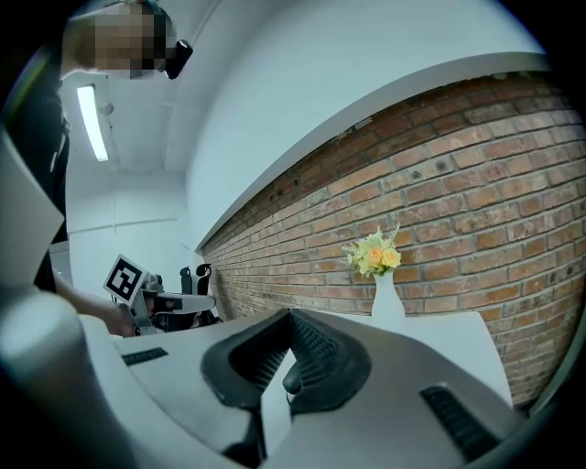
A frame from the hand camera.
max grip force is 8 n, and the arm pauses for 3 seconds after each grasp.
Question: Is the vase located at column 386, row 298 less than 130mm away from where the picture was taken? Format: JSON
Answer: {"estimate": false}

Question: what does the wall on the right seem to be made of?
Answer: reddish-brown bricks

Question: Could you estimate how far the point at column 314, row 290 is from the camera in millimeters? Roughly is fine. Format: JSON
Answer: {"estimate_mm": 618}

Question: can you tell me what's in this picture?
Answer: a fisheye view over a grey and black gripper, with flowers in a white vase on a white surface by a brick wall, and a person with a blurred face at the upper left.

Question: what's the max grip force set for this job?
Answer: the max grip force is 8 n.

